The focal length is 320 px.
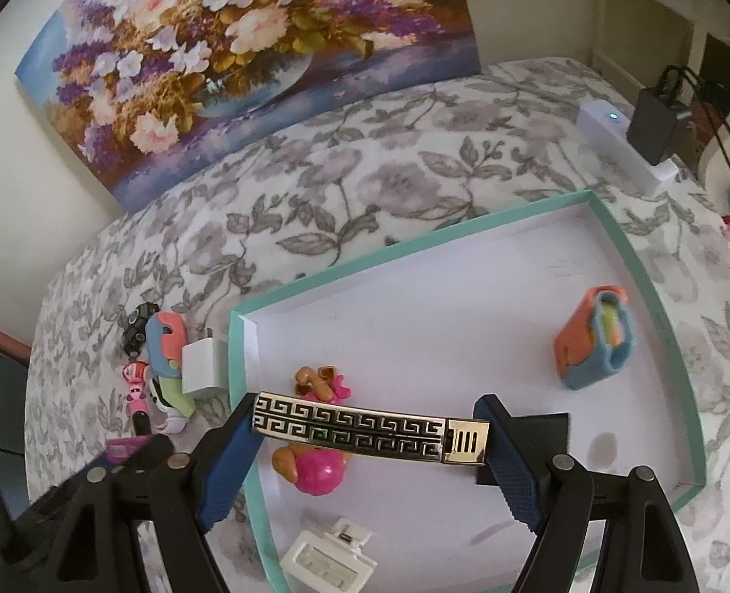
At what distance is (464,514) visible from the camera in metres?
0.15

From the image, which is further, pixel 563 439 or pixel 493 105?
pixel 493 105

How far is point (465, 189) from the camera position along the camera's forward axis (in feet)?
0.81

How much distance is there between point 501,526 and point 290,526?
0.14 meters

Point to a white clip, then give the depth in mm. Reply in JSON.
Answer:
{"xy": [328, 560], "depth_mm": 139}

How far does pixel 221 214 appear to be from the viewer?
1.077ft

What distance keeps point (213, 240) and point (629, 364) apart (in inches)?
15.42

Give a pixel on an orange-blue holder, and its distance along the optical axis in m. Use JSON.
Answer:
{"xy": [595, 344], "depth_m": 0.115}

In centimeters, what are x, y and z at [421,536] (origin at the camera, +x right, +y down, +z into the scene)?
(3.5, 14.8, 15.1)

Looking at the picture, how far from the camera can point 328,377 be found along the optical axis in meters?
0.20

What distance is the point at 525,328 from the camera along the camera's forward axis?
0.19 m

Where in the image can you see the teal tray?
(660, 323)

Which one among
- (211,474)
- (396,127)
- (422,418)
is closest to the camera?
(211,474)

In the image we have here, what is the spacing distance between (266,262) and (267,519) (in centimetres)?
21.1

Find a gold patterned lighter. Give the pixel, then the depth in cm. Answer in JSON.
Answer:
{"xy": [369, 434], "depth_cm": 9.3}

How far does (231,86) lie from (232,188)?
0.14 m

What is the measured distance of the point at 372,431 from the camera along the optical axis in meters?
0.09

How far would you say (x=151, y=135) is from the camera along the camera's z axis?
33.0cm

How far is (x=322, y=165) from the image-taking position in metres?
0.31

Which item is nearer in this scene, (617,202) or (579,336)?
(579,336)

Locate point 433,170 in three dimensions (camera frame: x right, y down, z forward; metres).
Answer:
(0.061, -0.114, 0.263)
